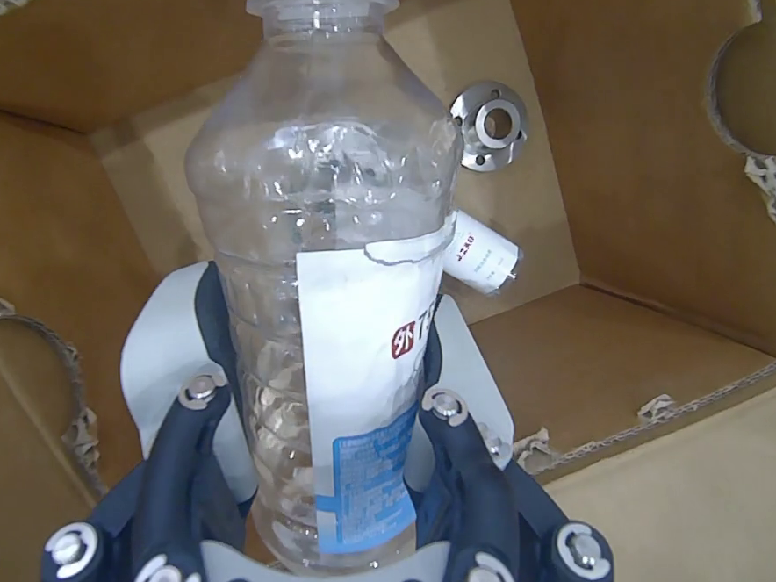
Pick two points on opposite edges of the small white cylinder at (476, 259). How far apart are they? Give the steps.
Actual size ≈ 3.7 cm
Endpoints: (463, 282), (493, 230)
Size in the image = sqrt((493 - 463)^2 + (282 - 230)^2) = 60 px
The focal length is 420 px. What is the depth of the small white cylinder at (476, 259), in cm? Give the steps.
Depth = focal length * actual size / size in the image = 420 * 3.7 / 60 = 25.9 cm
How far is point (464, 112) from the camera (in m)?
0.267
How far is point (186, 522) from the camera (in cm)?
6.9
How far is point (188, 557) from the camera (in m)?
0.060
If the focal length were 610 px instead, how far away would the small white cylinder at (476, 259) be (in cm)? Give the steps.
Depth = focal length * actual size / size in the image = 610 * 3.7 / 60 = 37.6 cm
